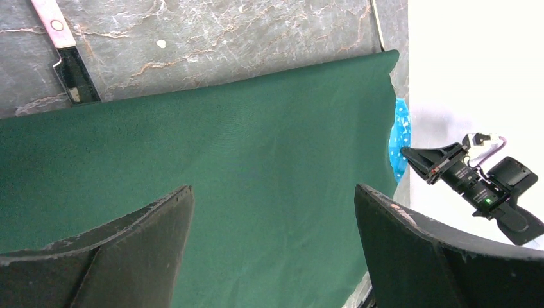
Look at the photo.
the knife located at x=64, y=54 offset left or right (cm; positive means right): -13.2
viewer distance to the knife located at x=64, y=54 (cm): 17.4
